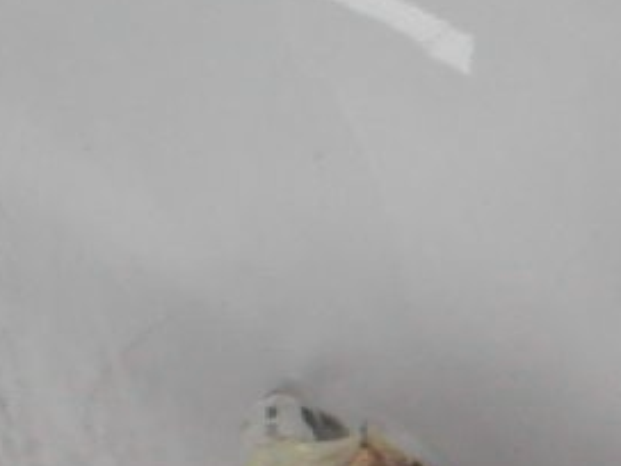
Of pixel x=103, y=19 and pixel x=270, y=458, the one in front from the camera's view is pixel x=270, y=458.
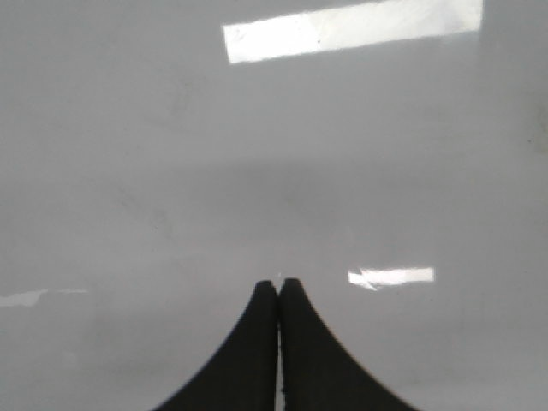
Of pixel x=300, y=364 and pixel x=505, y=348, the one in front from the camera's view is pixel x=300, y=364.
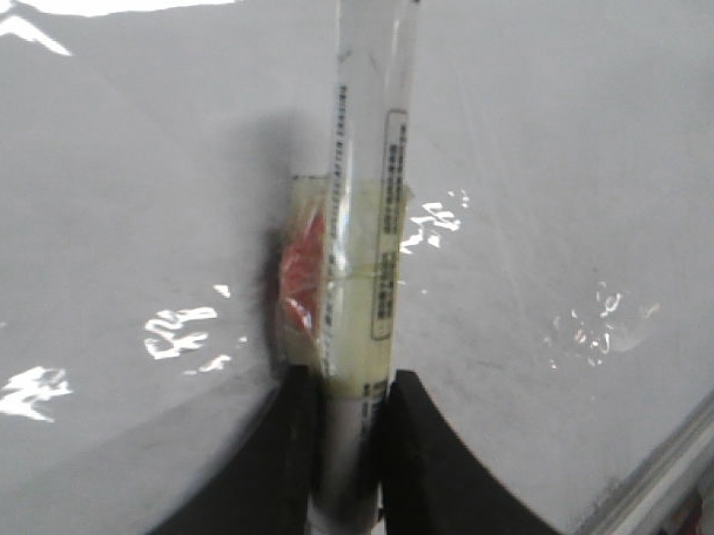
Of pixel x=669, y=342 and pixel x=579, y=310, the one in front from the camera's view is pixel x=579, y=310.
